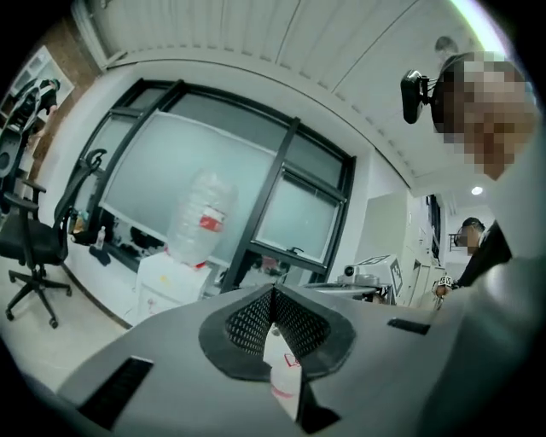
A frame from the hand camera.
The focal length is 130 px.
does the spot at (x=350, y=202) sit further than 9.5ft away from the lens

no

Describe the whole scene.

This is a wide-angle view of an indoor room with white walls, a ribbed white ceiling and large dark-framed windows. There is office seating on the left, a large clear bottle on a white stand near the windows, and two people with blurred faces on the right. Parts of a gripper are visible at the bottom.

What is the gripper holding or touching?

A white piece with red markings.

Can you tell how much farther the camera is from the spot at (x=382, y=247) than from the dispenser at (x=166, y=281)?

about 1.3ft

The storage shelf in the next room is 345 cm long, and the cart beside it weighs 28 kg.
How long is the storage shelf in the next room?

The storage shelf in the next room is 345 cm long.

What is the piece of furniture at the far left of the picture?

It is a black office chair on wheels.

